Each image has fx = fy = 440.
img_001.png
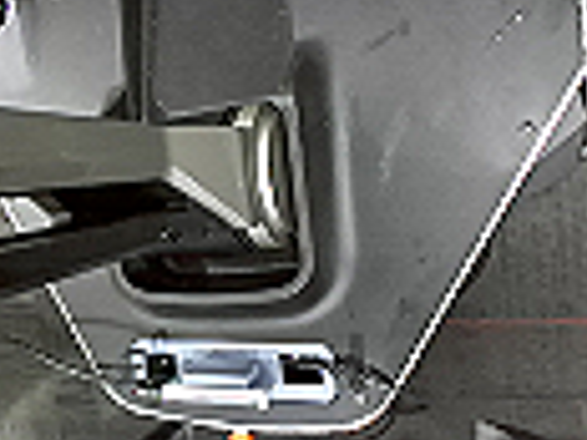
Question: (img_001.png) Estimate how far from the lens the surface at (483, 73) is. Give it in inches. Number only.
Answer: 14.5

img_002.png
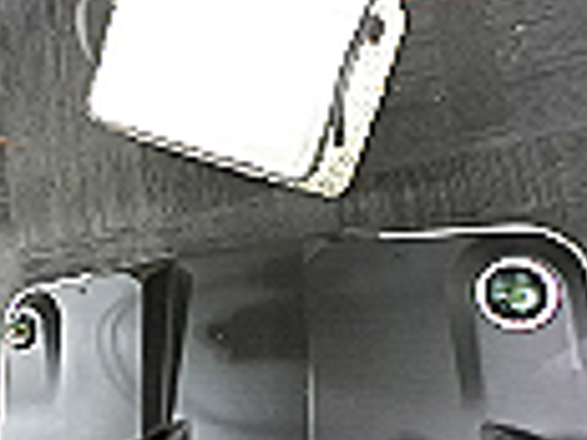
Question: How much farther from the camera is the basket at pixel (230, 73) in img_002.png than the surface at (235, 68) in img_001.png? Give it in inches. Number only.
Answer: 4.0

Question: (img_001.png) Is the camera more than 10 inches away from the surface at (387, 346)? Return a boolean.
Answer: True

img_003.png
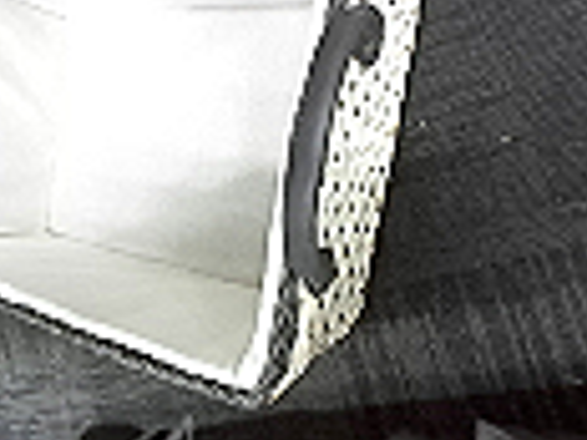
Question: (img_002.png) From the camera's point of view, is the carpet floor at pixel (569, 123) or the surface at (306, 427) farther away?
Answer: carpet floor at pixel (569, 123)

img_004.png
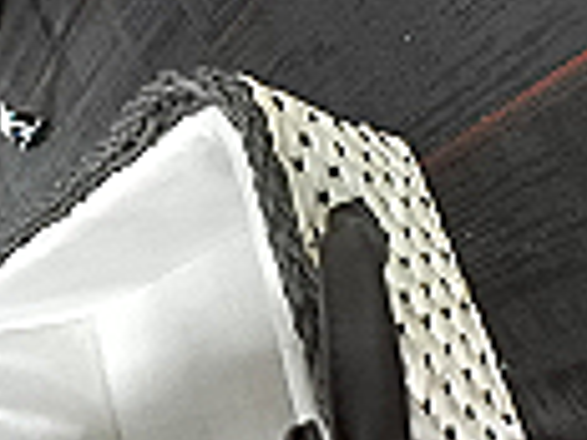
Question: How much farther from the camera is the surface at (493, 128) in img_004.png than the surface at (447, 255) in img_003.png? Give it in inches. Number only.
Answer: 4.7

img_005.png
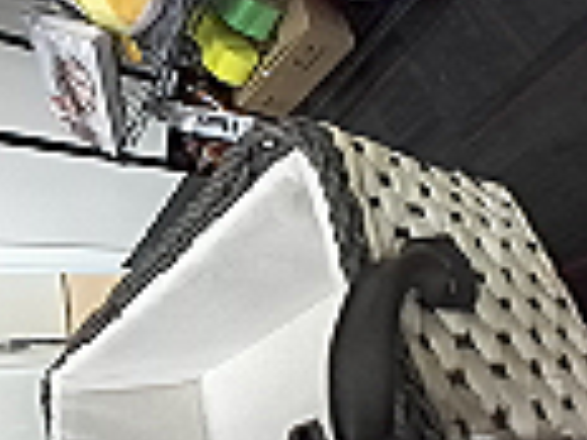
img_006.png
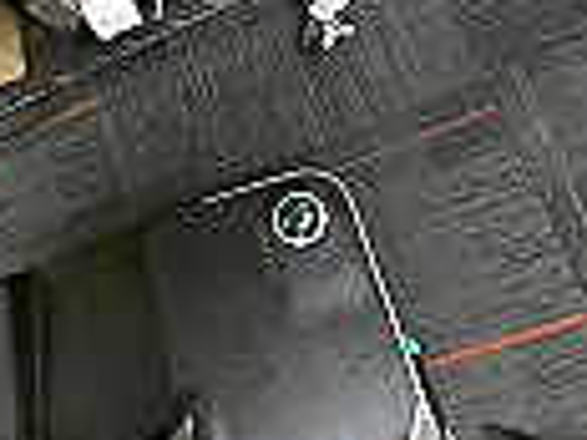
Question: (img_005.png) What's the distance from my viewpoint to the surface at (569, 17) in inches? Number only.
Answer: 33.8

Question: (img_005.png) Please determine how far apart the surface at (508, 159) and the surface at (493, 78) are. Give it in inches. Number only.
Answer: 7.0

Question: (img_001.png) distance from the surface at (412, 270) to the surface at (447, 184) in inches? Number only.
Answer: 3.1

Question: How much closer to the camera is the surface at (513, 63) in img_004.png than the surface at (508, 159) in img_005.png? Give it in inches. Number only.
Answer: 18.3

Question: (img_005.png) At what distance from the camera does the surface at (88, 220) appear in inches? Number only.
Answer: 69.4

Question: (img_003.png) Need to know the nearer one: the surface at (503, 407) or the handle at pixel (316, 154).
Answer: handle at pixel (316, 154)

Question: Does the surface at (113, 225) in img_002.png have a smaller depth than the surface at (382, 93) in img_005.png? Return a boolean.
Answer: True

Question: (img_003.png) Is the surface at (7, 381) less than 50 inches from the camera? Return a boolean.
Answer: True

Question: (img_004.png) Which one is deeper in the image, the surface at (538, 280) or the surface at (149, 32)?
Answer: surface at (149, 32)

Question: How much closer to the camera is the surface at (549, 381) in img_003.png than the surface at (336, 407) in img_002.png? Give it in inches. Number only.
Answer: 2.4

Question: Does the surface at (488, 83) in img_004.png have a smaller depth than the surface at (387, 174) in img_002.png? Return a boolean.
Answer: True

